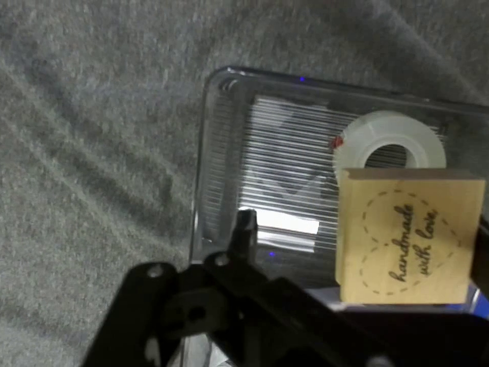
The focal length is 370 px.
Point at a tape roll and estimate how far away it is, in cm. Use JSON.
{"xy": [384, 128], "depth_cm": 18.3}
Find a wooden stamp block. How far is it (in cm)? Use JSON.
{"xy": [409, 209], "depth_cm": 13.6}
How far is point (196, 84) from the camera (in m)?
0.195
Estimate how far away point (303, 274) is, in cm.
22.4
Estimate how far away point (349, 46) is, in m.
0.187
